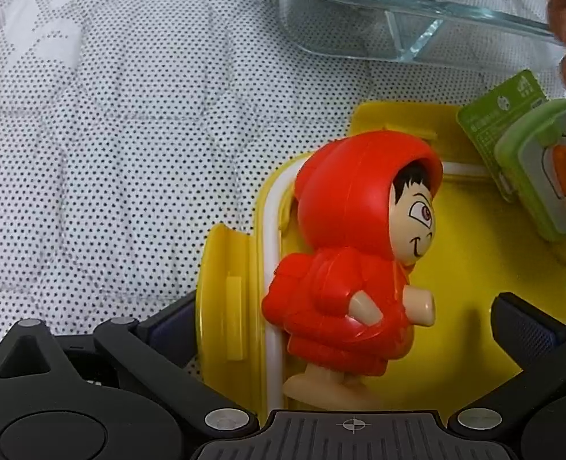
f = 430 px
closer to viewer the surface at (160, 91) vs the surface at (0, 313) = The surface at (0, 313).
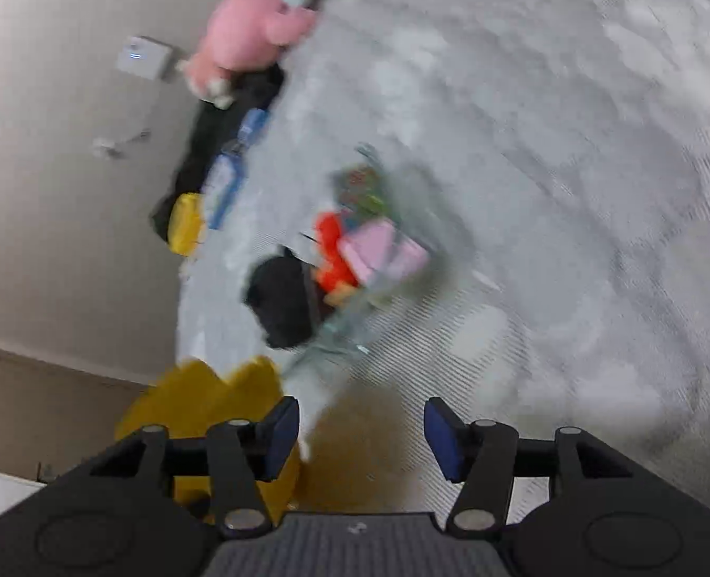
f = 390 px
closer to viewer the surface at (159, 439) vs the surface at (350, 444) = The surface at (159, 439).
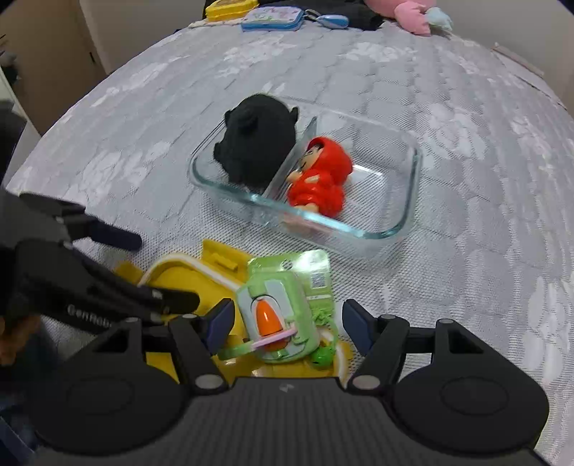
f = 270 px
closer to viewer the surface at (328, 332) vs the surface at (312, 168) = The surface at (328, 332).
